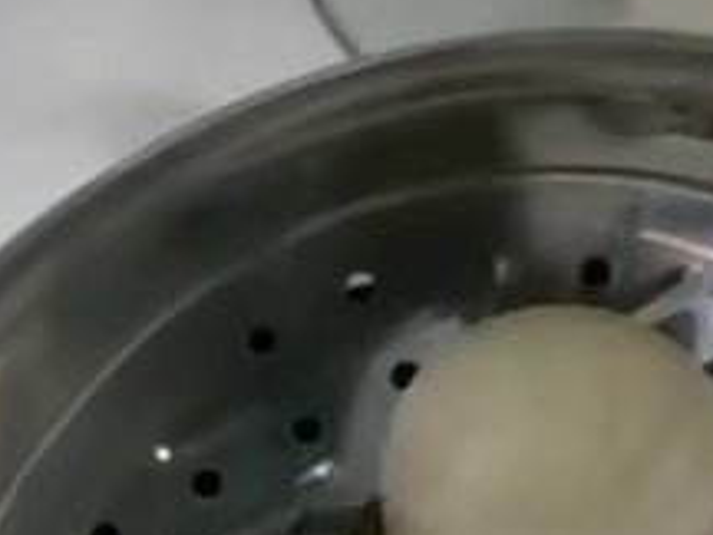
[INFO] depth diff pixel (x=424, y=8) - pixel (x=543, y=97): 22 centimeters
[INFO] distance to pixel (x=34, y=61) minus distance to the cream-white baozi at (x=546, y=460): 21 centimeters
[INFO] sensor-to-pixel (x=453, y=483) distance: 22 centimeters
[INFO] farther one between pixel (x=318, y=90) and pixel (x=493, y=163): pixel (x=493, y=163)
[INFO] pixel (x=559, y=183) range from camera: 24 centimeters
[INFO] estimated 3D distance, pixel (x=318, y=90) to the cream-white baozi at (x=546, y=460): 9 centimeters
